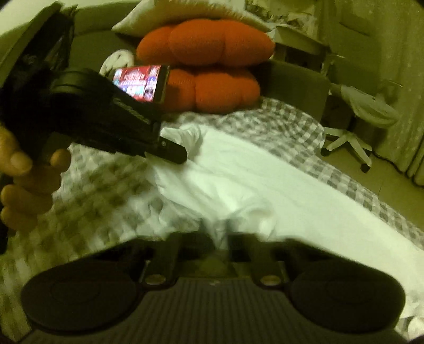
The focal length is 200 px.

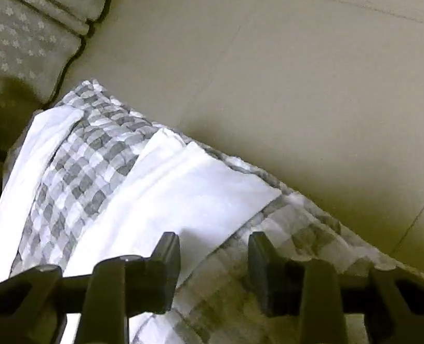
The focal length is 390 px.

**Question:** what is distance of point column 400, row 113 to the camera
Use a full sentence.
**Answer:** As far as I can tell, point column 400, row 113 is 54.0 cm from the camera.

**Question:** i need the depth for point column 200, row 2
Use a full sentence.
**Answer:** The distance between the lens and point column 200, row 2 is 110.8 cm.

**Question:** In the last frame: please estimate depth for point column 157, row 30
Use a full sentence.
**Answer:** Measured from the camera, point column 157, row 30 is 124.8 cm away.

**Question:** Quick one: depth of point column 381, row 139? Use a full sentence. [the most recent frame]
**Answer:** From where the picture was taken, point column 381, row 139 is about 55.0 cm away.

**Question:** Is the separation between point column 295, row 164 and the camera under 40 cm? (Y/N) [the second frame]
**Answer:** N

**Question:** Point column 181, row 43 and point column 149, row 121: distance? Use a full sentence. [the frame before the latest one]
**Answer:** The direct distance between point column 181, row 43 and point column 149, row 121 works out to 31.1 cm.

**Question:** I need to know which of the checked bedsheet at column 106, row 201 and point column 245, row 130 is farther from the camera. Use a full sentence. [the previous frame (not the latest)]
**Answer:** Comparing point column 245, row 130 and the checked bedsheet at column 106, row 201, the more distant object is point column 245, row 130.

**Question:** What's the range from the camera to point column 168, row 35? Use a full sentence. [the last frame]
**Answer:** Point column 168, row 35 sits 117.6 cm from the camera.

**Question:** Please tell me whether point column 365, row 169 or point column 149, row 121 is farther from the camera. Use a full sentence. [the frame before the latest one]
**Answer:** Ranking point column 365, row 169 and point column 149, row 121 by depth, the farther comes out as point column 365, row 169.

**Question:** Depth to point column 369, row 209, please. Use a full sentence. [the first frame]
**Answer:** Looking through the camera, point column 369, row 209 is about 20.9 cm away.

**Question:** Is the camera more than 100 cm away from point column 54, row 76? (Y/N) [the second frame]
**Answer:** Y

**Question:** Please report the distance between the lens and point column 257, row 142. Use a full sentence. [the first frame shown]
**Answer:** From where the picture was taken, point column 257, row 142 is about 30.8 cm away.

